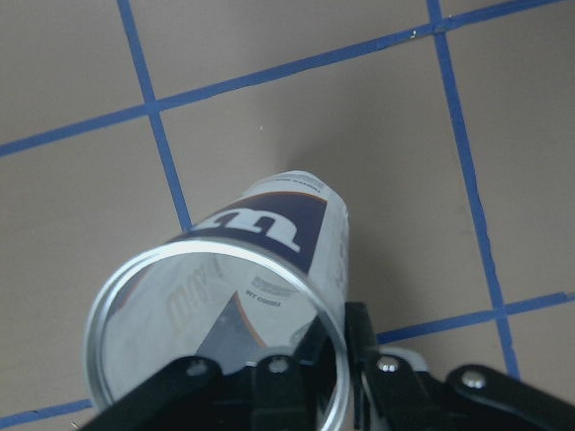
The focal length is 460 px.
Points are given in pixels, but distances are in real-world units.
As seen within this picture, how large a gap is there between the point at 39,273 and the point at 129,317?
29.7 cm

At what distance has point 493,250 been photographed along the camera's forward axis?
37.7 cm

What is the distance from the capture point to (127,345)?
0.557 feet

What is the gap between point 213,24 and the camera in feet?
1.259

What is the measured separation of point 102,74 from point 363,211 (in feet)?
0.815

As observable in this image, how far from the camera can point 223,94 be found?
0.388m

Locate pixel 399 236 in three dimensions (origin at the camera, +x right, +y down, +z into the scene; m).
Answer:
(0.094, 0.018, 0.384)

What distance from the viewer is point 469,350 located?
1.267 ft

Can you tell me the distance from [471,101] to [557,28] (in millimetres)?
86

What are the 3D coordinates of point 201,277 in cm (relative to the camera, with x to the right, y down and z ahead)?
(-4.2, 3.0, 22.9)

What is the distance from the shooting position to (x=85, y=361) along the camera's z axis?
159 mm

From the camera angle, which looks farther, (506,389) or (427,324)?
(427,324)

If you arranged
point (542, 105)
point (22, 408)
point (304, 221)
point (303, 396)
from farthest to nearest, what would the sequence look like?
1. point (22, 408)
2. point (542, 105)
3. point (304, 221)
4. point (303, 396)

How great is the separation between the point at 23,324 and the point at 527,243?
1.466ft

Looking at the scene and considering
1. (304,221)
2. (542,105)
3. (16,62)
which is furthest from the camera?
(16,62)

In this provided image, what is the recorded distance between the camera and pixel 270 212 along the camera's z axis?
0.604 ft

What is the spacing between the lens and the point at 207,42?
0.385m

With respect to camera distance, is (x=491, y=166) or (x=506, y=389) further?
(x=491, y=166)

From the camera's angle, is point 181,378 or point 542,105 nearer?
point 181,378

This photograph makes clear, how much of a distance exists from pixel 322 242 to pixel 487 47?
273mm

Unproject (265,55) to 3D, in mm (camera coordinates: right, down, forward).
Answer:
(-18, -131, 381)

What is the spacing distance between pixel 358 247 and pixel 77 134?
259 mm

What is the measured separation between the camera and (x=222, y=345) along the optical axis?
203 millimetres
